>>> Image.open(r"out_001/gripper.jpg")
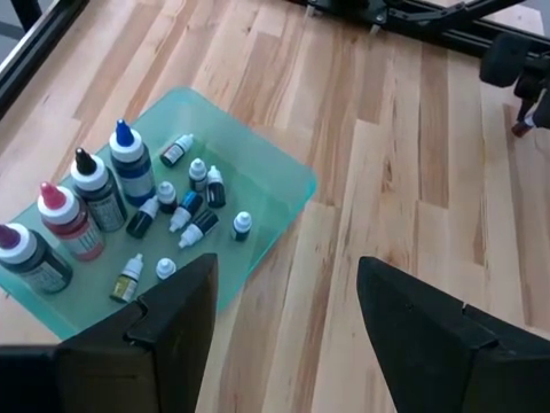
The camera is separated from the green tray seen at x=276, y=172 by 16.3 inches.
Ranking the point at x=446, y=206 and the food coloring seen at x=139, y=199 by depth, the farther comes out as the point at x=446, y=206.
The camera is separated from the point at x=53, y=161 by 15.9 inches.
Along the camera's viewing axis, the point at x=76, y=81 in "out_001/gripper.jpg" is 18.1 inches out.
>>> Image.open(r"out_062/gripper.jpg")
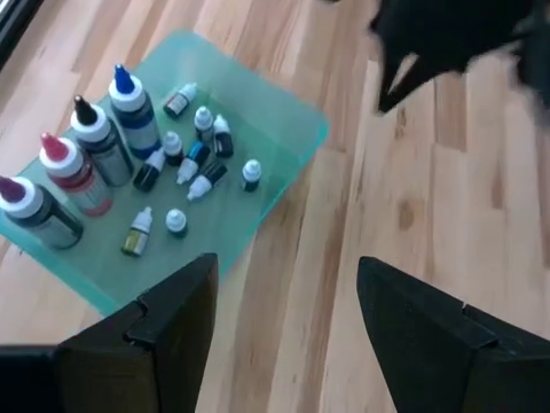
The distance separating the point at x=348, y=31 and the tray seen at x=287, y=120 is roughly 7.7 inches.
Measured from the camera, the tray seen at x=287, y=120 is 15.7 inches away.
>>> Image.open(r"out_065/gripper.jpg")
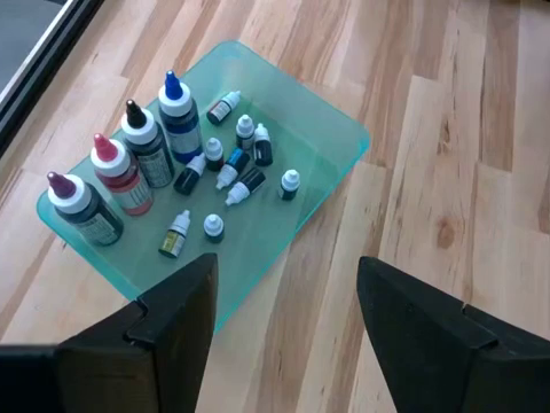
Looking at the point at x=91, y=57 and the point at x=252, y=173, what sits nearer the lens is the point at x=252, y=173.
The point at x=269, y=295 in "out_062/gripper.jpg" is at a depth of 13.9 inches.
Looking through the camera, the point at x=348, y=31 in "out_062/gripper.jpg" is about 19.7 inches away.
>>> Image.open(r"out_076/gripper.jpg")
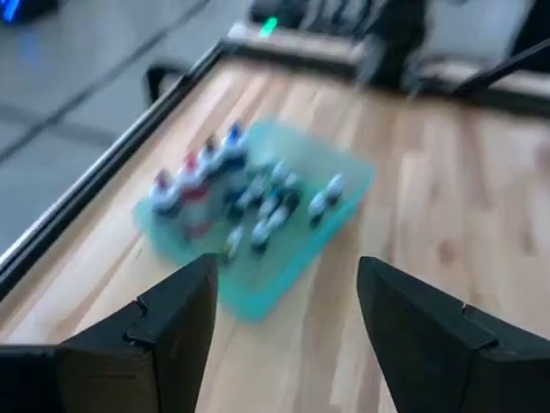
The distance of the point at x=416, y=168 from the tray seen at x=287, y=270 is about 11.5 inches.
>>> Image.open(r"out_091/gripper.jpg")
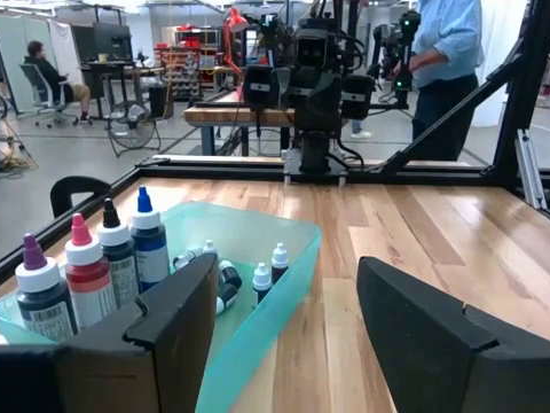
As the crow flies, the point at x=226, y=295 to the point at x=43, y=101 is 195.5 inches.
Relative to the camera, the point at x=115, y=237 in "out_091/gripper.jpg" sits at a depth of 12.7 inches.
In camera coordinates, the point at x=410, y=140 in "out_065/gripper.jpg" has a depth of 17.3 inches.
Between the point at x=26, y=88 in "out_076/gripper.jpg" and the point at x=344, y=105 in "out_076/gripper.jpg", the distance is 95.9 inches.
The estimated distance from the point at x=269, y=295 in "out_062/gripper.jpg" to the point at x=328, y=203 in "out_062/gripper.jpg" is 4.6 inches.
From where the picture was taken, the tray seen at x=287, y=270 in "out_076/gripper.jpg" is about 17.5 inches away.
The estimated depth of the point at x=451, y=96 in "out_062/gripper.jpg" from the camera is 18.9 inches.
